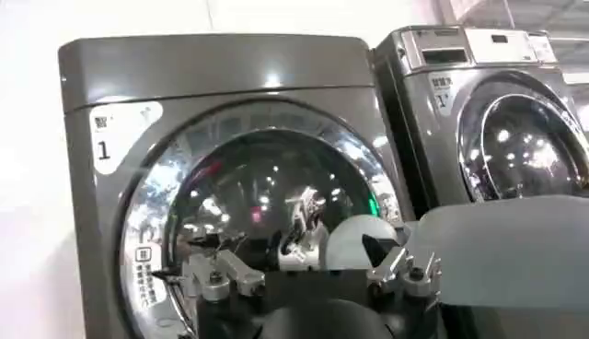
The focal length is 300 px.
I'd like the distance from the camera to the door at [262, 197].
about 0.618 m
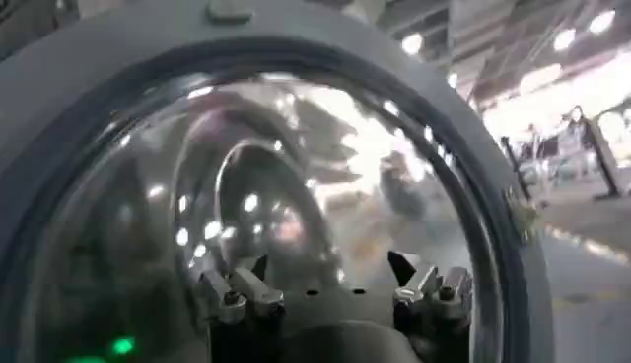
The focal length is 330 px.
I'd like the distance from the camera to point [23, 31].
about 0.397 m
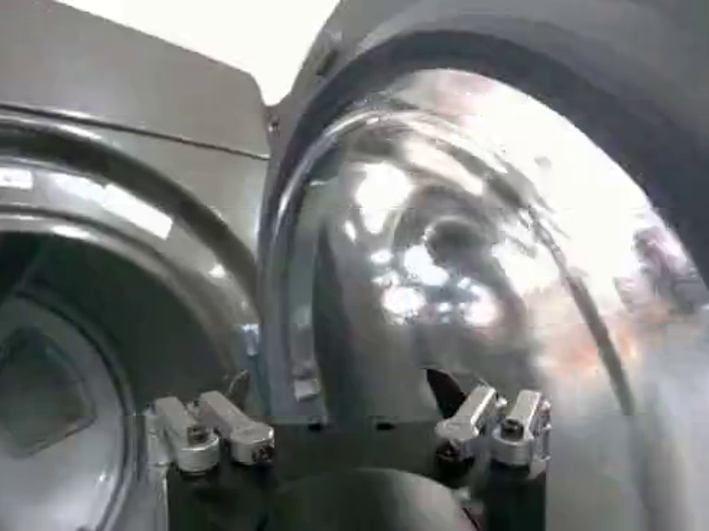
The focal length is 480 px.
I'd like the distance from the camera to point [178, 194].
about 0.516 m
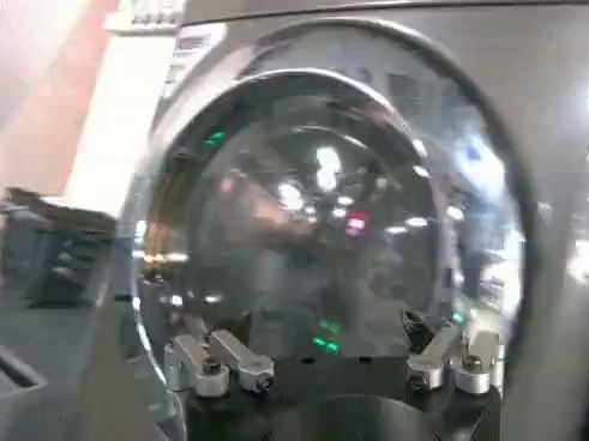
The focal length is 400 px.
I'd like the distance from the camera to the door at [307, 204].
about 0.533 m
